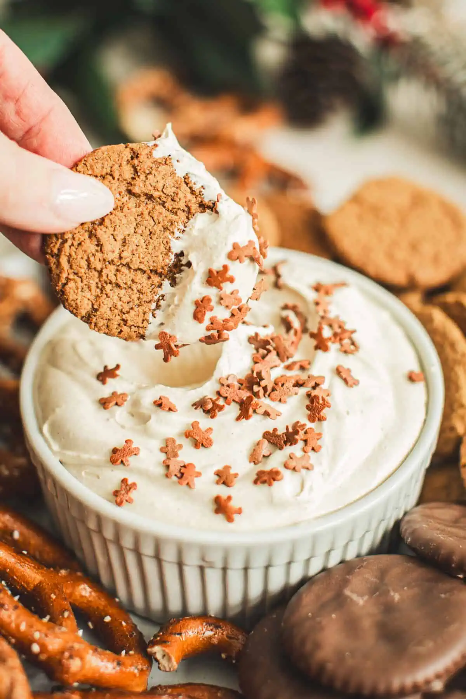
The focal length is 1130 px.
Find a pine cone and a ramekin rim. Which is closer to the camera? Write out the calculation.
Pine cone: at (319, 78), depth ≈ 45.6 cm
Ramekin rim: at (260, 534), depth ≈ 26.7 cm
Depths: 26.7 < 45.6
Closer: ramekin rim
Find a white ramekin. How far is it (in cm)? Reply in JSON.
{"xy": [234, 557], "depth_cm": 27.0}
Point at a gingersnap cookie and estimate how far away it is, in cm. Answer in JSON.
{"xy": [156, 247], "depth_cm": 28.1}
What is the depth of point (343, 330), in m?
0.30
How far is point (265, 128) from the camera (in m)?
0.46
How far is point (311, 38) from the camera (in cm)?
45.4
